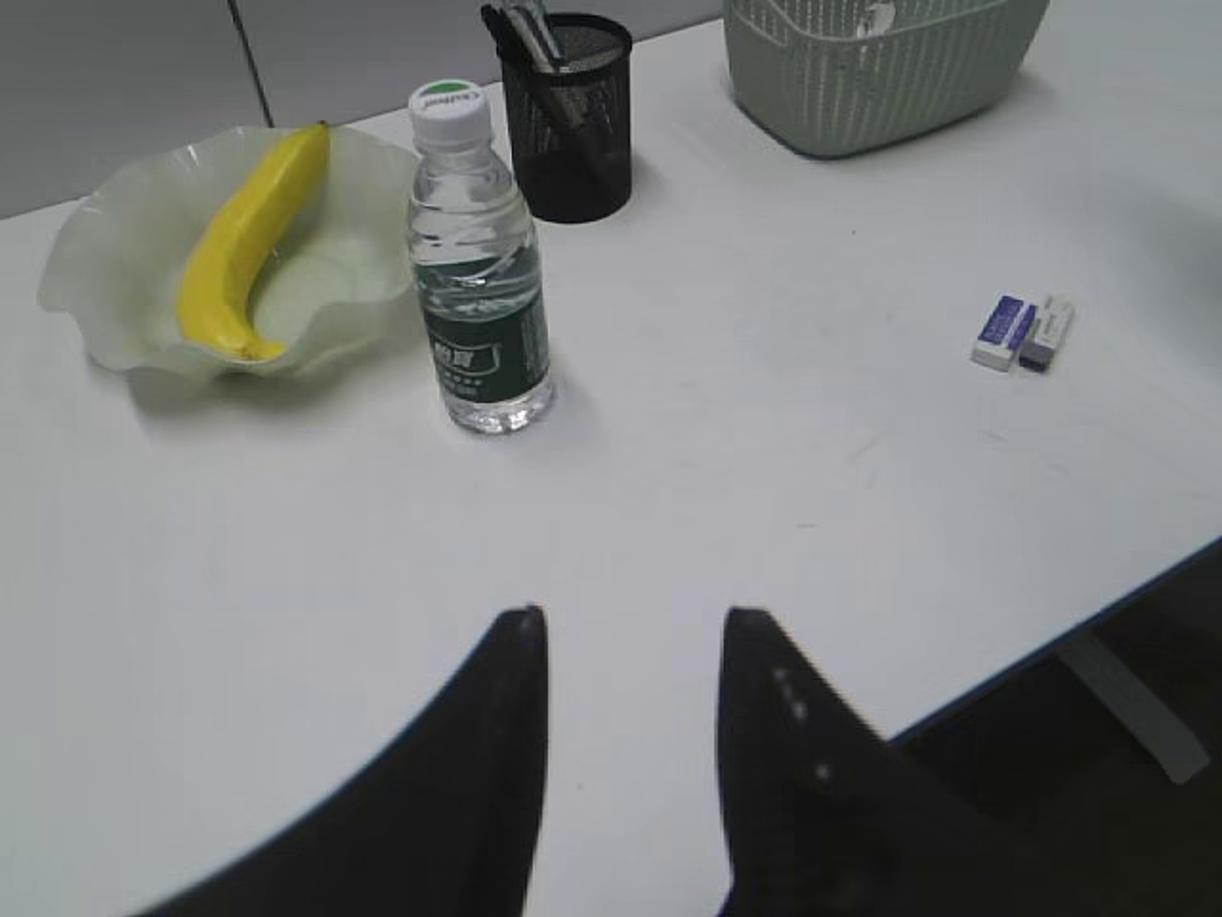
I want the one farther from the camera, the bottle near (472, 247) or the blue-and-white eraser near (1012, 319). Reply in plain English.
Between the bottle near (472, 247) and the blue-and-white eraser near (1012, 319), the more distant from the lens is the blue-and-white eraser.

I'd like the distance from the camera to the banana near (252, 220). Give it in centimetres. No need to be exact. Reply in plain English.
From where the picture was taken, the banana near (252, 220) is about 55 cm away.

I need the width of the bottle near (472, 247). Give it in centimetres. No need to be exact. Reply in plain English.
The bottle near (472, 247) measures 6 cm across.

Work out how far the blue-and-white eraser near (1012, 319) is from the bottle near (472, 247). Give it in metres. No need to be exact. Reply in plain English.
The estimated distance from the bottle near (472, 247) to the blue-and-white eraser near (1012, 319) is 0.30 m.

